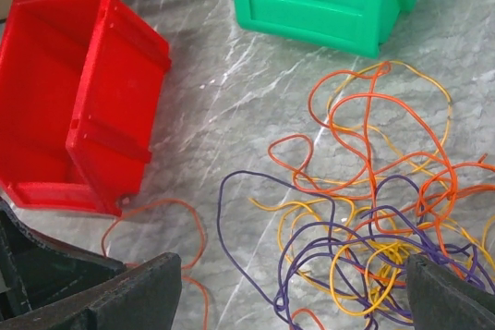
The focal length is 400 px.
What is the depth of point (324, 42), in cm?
28.1
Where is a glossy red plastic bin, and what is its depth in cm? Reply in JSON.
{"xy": [93, 55], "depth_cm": 29.3}
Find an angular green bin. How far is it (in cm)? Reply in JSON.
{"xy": [344, 20], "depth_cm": 26.5}
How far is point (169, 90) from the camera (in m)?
0.36
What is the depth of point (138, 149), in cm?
33.5
